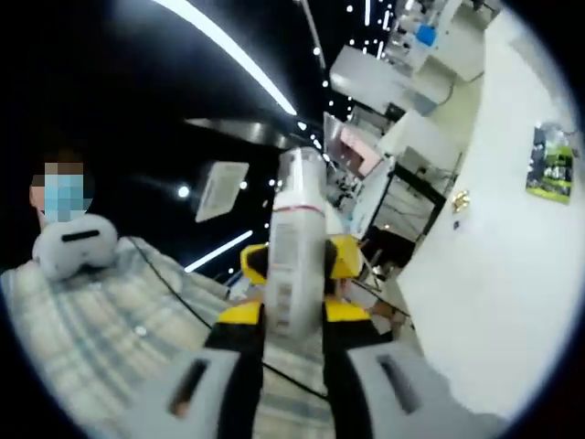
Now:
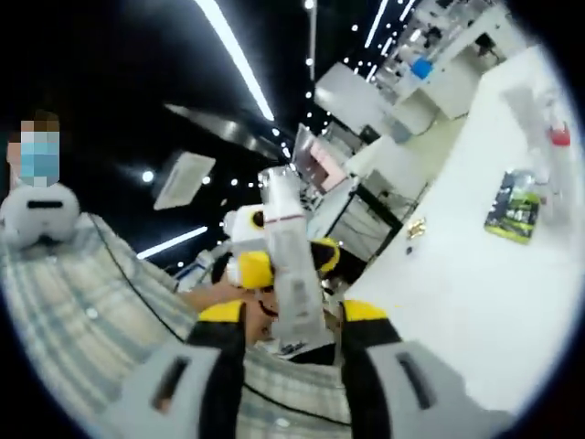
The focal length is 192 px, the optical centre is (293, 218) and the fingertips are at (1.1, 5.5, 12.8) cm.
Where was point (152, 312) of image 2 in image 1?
[203, 322]
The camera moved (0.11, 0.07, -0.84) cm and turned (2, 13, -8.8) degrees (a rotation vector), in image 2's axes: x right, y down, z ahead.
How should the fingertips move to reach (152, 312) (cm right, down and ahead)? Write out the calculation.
Match in image 1: (203, 322)
Lens distortion: too large to triangulate
Depth by eye ≈ 16.5 cm
Right of the camera ≈ -17.2 cm
Down from the camera ≈ 11.5 cm
Offset = (right, down, depth) - fingertips = (-17.2, 11.5, 16.5) - (1.1, 5.5, 12.8) = (-18.3, 6.0, 3.7) cm
Would closing now pinch that exact spot? no
